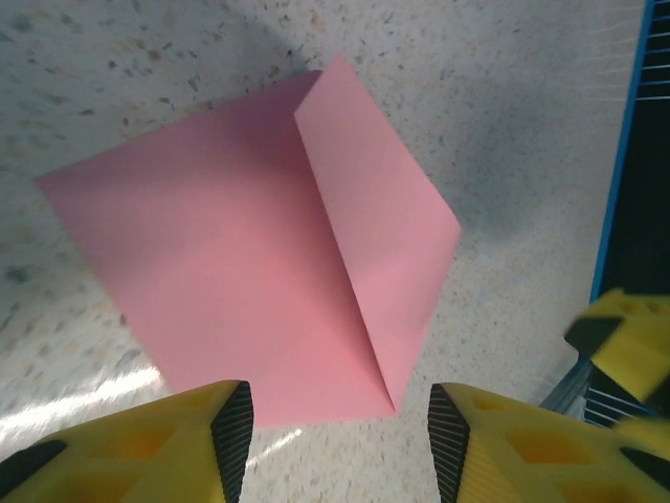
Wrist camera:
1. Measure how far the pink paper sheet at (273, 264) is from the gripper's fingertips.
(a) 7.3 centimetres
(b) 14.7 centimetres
a
